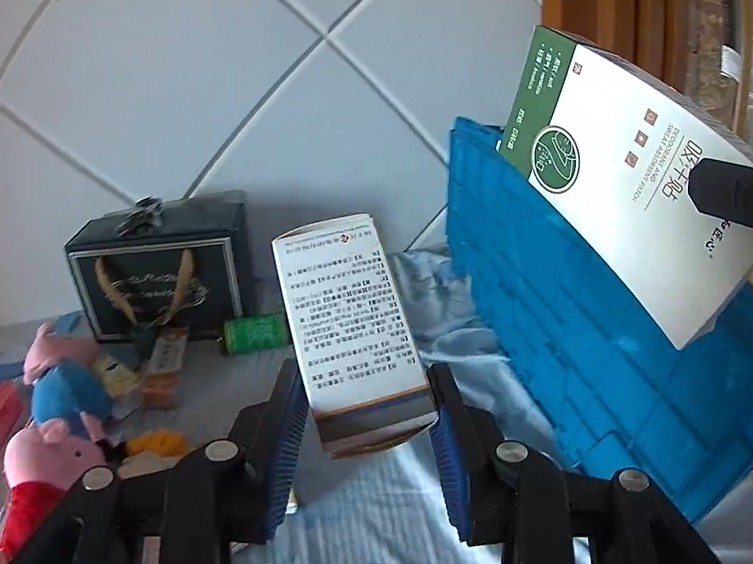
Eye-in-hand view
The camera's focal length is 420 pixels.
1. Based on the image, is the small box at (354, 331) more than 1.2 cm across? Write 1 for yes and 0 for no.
1
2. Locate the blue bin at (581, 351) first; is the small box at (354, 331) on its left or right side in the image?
Left.
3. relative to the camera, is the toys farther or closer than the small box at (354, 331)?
Farther.
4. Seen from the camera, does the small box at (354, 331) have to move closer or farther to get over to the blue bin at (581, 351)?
Farther.
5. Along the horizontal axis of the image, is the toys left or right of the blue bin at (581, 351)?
Left.
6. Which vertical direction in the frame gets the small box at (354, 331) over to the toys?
Down.
